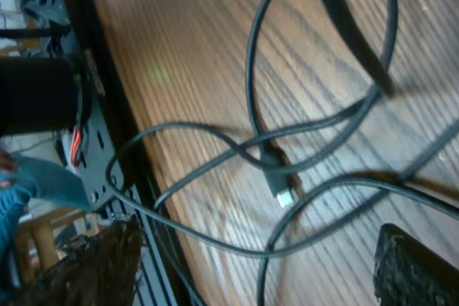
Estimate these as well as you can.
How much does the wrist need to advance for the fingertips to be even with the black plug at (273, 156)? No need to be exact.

Along the gripper's pointing direction, the black plug at (273, 156) lies ahead of the fingertips by 0.11 m.

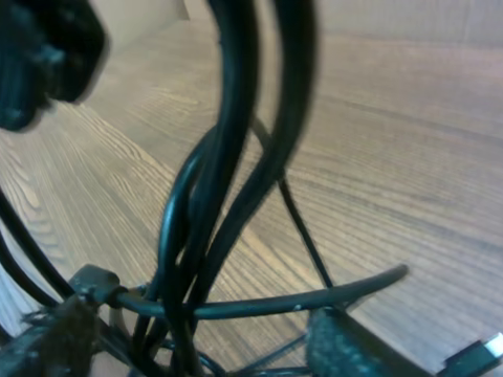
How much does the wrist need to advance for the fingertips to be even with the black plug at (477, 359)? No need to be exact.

Along the gripper's pointing direction, the black plug at (477, 359) lies ahead of the fingertips by 0.06 m.

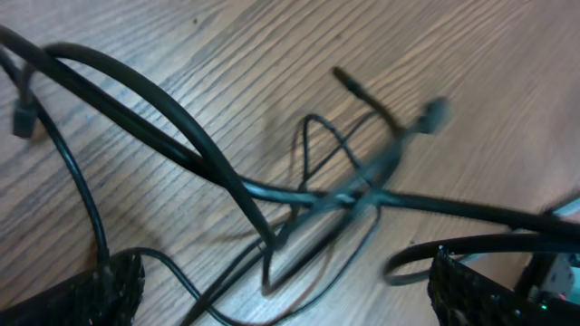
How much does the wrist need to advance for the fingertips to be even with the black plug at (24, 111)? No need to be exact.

Along the gripper's pointing direction, the black plug at (24, 111) lies ahead of the fingertips by 0.09 m.

